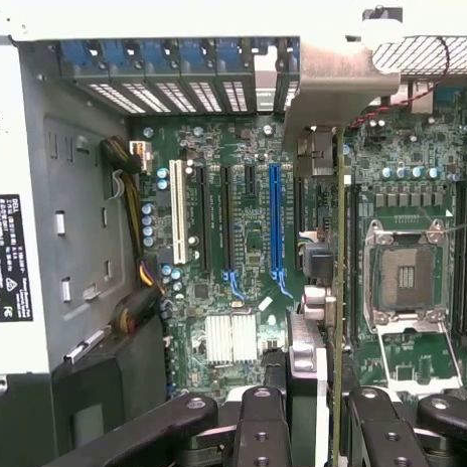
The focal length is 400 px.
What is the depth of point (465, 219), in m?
0.349
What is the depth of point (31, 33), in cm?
18.2
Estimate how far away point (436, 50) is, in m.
0.246
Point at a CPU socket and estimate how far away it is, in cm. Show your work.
Pixel: (404, 262)
Endpoints: (405, 230), (405, 331)
Size in pixels = 331 - 230 = 101 px
True size ≈ 8.9 cm
Depth = focal length × true size / size in pixels = 400 × 8.9 / 101 = 35.2 cm
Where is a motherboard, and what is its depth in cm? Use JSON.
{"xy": [243, 228], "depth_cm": 34.3}
